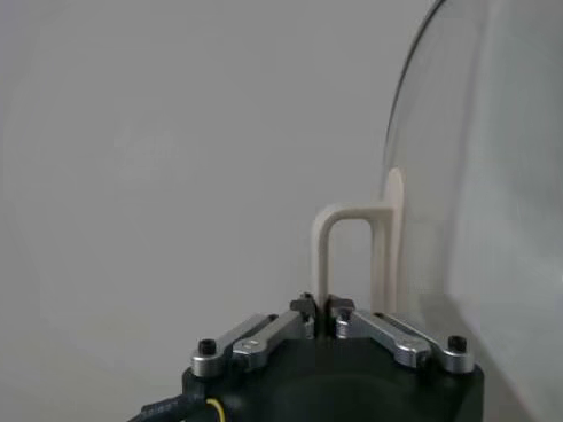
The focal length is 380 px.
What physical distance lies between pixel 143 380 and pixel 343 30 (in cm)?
64.1

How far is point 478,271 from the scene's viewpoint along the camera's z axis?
0.430 meters

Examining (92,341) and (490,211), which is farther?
(92,341)

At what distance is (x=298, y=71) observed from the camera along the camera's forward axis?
0.509 m

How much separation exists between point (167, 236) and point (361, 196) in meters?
0.302

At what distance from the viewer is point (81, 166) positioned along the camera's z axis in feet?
1.891

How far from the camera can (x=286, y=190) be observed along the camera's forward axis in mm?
552

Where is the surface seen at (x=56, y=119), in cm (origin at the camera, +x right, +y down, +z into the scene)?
(-32.7, -13.3, 56.2)

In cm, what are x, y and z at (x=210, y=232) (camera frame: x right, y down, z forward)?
(-10.8, 3.2, 58.3)

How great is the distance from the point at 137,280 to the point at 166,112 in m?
0.270

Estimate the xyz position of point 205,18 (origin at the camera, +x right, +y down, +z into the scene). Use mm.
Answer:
(-100, -253, 503)

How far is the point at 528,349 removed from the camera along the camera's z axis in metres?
0.318

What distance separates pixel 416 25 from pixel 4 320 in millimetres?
797

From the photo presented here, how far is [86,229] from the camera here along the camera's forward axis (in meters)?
0.602

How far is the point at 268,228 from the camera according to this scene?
57.0 cm

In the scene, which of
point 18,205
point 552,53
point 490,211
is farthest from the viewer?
point 18,205

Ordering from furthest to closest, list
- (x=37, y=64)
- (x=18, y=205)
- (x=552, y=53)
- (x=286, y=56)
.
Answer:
(x=18, y=205) → (x=37, y=64) → (x=286, y=56) → (x=552, y=53)

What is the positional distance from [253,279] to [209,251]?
0.082m

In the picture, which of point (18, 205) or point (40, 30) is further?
point (18, 205)

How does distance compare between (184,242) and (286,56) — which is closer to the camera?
(286,56)

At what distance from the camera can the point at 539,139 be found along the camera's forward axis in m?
0.327

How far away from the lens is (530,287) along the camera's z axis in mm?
322

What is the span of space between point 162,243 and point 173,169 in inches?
4.72
